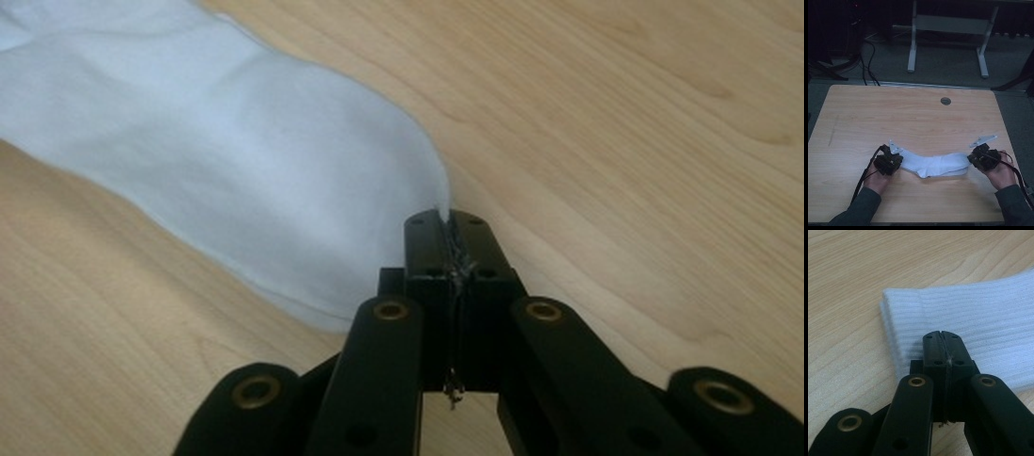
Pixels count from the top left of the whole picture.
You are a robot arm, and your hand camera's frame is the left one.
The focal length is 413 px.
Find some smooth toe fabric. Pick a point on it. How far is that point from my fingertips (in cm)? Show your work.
Where the fingertips would meet: at (433, 259), depth ≈ 11.2 cm
Smooth toe fabric: at (236, 162), depth ≈ 14.7 cm
Ahead = object depth - fingertip depth = 14.7 - 11.2 = 3.5 cm
Right of the fingertips ≈ -6.8 cm
Down from the fingertips ≈ -3.2 cm
Straight-line distance = √(ahead² + right² + down²) = √(3.5² + (-6.8)² + (-3.2)²) = 8.3 cm
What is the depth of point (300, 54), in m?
0.172
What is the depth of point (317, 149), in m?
0.156
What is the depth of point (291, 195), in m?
0.147
